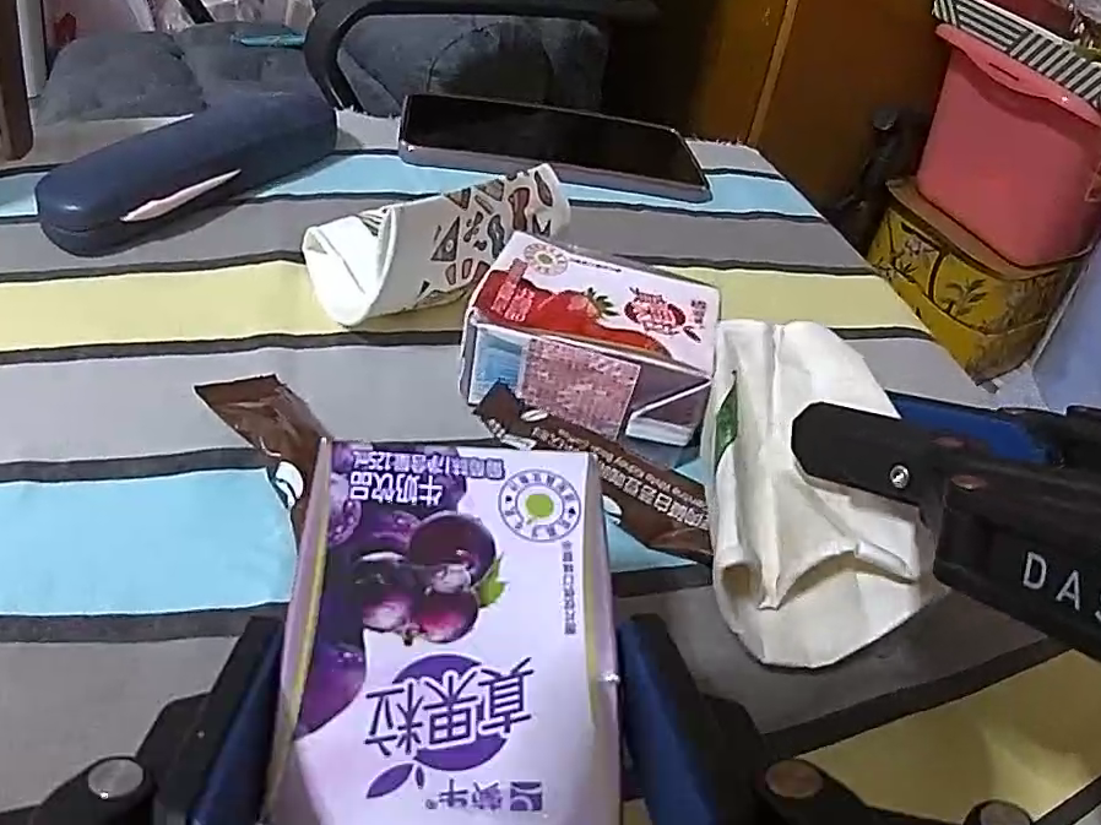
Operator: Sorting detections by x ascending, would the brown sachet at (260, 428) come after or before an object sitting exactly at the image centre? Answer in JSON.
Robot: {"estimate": "before"}
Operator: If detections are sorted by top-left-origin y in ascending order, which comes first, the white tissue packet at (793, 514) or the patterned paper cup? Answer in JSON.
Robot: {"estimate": "the patterned paper cup"}
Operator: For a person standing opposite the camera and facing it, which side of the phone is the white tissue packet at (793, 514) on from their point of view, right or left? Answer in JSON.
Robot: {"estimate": "left"}
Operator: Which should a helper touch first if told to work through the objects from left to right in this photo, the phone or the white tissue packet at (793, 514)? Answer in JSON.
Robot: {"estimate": "the phone"}
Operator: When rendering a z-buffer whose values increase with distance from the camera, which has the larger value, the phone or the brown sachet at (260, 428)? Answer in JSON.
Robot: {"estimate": "the phone"}
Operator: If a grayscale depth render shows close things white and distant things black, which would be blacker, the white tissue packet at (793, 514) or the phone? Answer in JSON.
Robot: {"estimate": "the phone"}
